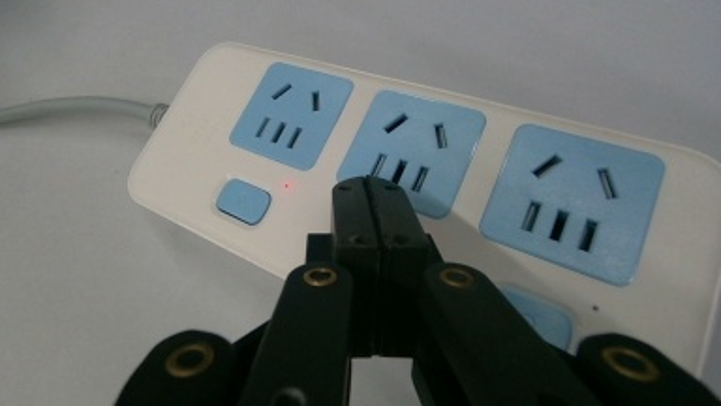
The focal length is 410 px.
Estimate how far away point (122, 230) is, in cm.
17.4
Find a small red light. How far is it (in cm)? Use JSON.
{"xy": [286, 185], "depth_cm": 12.5}
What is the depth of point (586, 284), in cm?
9.2
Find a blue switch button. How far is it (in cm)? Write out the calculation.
Position in the image: (246, 202)
Opposite edges: (234, 218), (251, 184)
Size in the image = √((251 - 234)² + (218 - 184)²) = 38 px
Real size ≈ 1.2 cm
Distance from the camera = focal length · real size / size in the image = 410 · 1.2 / 38 = 12.9 cm
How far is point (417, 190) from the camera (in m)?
0.113
